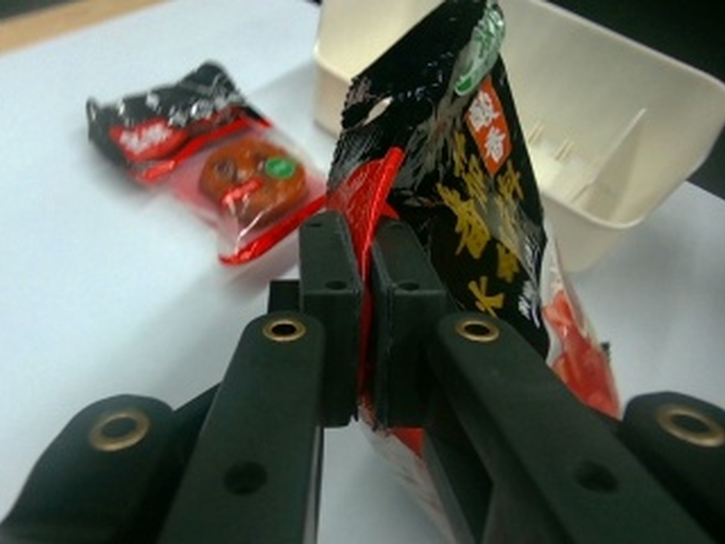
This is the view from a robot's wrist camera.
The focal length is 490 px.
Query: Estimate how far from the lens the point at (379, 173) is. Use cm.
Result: The point at (379, 173) sits 11.0 centimeters from the camera.
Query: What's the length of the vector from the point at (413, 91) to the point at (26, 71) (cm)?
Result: The Euclidean distance from the point at (413, 91) to the point at (26, 71) measures 33.5 centimeters.
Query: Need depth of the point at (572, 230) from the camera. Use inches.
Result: The camera is separated from the point at (572, 230) by 11.0 inches.
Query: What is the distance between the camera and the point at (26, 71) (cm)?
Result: Looking through the camera, the point at (26, 71) is about 32.1 centimeters away.
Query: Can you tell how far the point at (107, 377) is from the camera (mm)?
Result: The camera is separated from the point at (107, 377) by 204 millimeters.
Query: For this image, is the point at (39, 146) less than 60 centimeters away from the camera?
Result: yep
